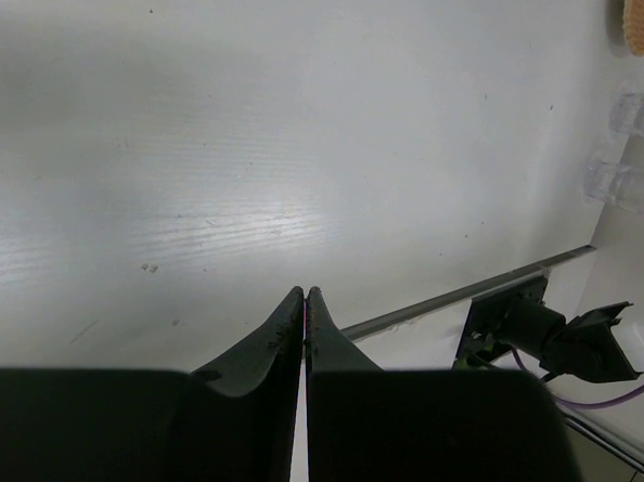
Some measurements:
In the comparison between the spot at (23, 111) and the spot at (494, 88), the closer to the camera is the spot at (23, 111).
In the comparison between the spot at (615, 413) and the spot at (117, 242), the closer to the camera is the spot at (117, 242).
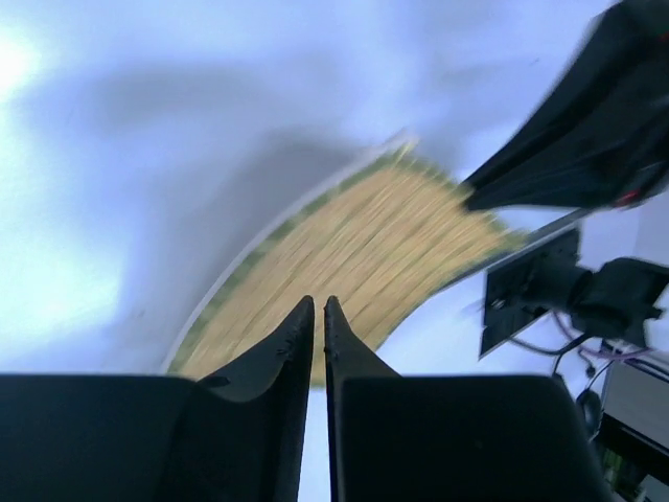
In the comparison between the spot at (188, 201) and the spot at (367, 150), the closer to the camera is the spot at (188, 201).
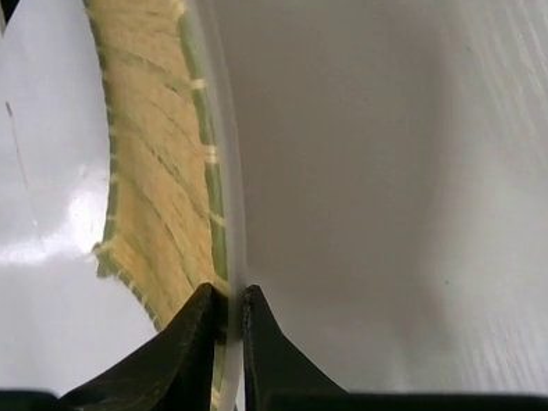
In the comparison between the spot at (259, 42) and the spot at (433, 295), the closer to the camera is the spot at (433, 295).
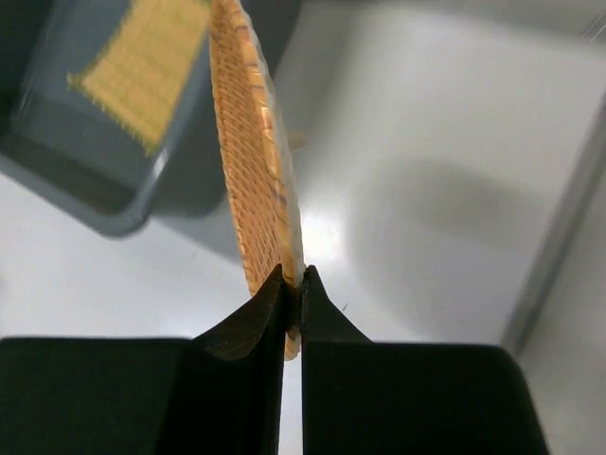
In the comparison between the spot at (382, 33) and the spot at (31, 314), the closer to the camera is the spot at (382, 33).
